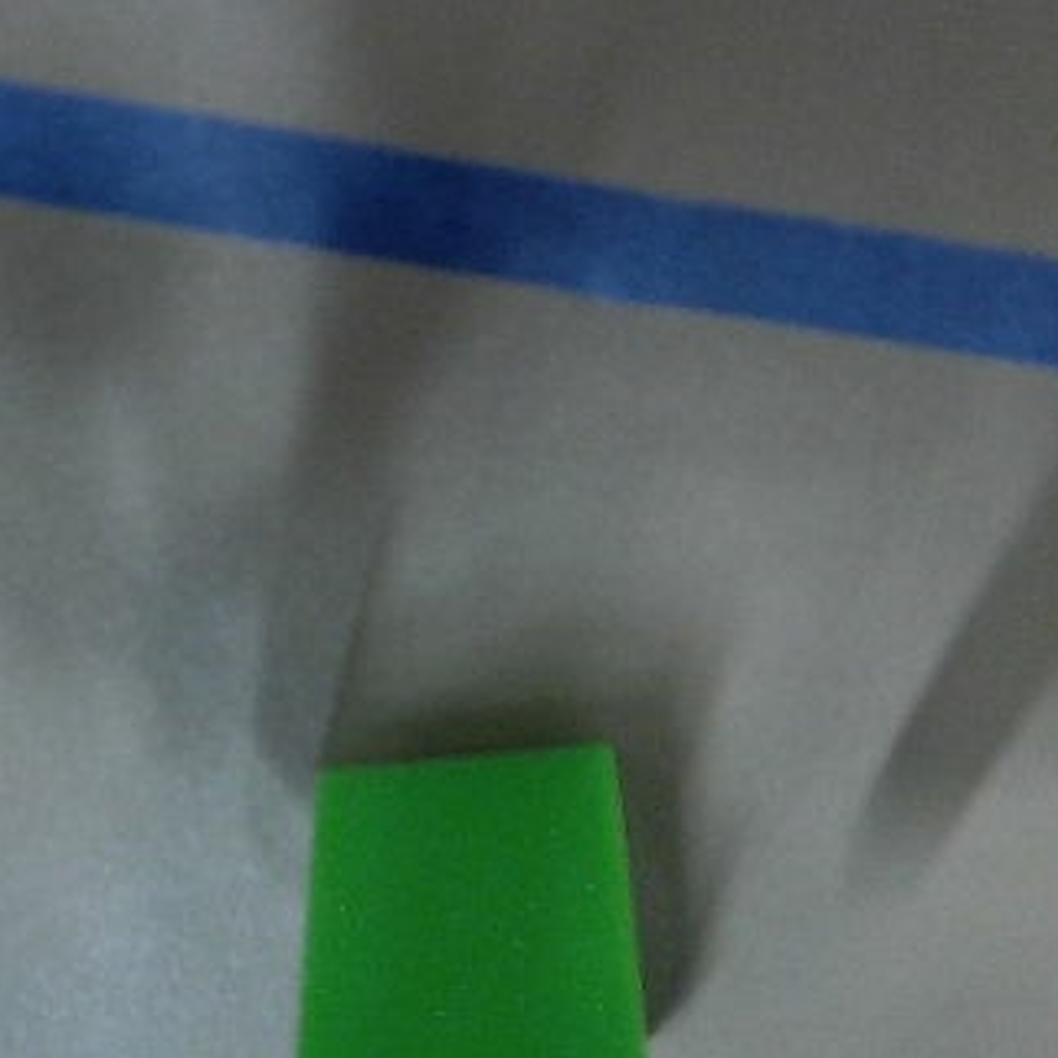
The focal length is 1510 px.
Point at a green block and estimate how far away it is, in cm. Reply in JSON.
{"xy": [473, 1003], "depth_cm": 13.5}
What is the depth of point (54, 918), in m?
0.176
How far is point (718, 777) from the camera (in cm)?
15.8
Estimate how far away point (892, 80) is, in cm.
10.7
